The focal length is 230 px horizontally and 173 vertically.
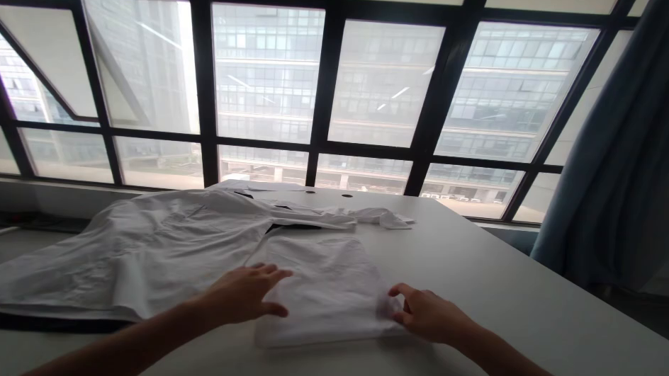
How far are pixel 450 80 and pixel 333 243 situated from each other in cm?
177.6

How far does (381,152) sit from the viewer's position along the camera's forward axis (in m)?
1.78

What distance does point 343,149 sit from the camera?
5.858 feet

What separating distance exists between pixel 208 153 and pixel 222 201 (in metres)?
1.29

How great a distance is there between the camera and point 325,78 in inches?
60.52

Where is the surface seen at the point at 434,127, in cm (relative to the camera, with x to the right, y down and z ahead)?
(73.0, -59.3, 175.0)

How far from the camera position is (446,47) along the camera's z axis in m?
1.61

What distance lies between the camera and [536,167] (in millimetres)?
1926

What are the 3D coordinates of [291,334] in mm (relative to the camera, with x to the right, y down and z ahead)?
(-59, 271, 301)

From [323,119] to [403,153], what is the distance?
0.71 meters

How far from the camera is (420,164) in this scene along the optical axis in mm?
1818

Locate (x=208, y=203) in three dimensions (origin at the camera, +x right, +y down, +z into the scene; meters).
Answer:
(-0.428, 0.071, 0.737)

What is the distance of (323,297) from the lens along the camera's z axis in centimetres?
38.3

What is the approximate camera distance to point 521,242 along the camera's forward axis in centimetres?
187.6

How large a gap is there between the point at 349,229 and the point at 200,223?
45.6cm

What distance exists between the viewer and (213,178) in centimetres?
188.1

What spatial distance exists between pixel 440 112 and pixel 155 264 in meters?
1.94

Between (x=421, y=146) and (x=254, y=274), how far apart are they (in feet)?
5.76
